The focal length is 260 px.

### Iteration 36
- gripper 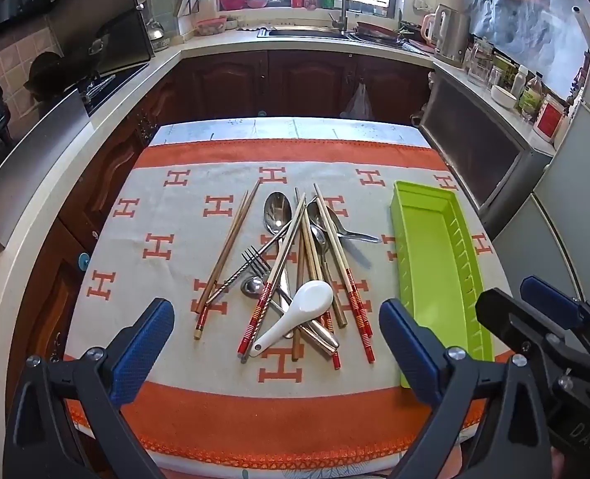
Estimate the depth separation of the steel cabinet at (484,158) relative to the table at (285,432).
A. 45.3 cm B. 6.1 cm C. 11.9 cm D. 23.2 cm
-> A. 45.3 cm

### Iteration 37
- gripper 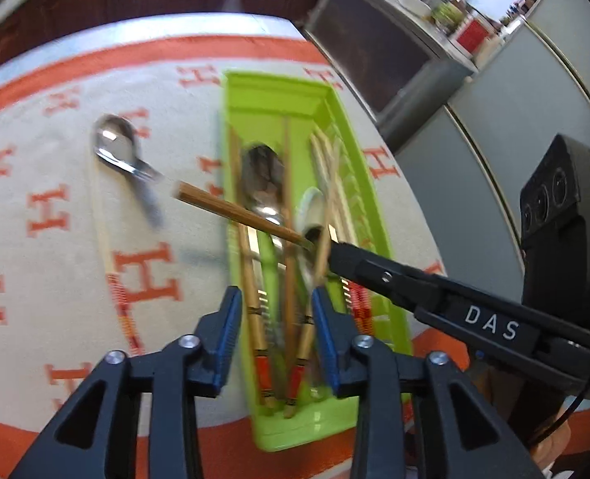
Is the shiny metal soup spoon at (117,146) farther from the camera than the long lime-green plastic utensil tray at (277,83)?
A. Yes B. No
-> B. No
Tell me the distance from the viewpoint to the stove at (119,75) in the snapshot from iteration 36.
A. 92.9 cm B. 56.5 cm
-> B. 56.5 cm
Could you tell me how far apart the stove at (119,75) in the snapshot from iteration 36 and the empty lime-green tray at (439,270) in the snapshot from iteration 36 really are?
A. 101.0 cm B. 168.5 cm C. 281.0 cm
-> A. 101.0 cm
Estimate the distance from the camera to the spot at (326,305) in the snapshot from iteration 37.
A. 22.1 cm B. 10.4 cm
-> B. 10.4 cm
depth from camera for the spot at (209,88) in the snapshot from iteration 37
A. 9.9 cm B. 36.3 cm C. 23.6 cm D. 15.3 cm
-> C. 23.6 cm
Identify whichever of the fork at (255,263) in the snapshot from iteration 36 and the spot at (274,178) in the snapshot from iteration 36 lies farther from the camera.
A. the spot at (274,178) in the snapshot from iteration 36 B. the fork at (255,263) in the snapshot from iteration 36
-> A. the spot at (274,178) in the snapshot from iteration 36
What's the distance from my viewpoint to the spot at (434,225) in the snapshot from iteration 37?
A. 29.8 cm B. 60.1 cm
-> B. 60.1 cm
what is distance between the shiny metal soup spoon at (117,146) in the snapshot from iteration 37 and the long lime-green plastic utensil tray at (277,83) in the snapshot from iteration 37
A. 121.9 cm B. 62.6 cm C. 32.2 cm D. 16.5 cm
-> D. 16.5 cm
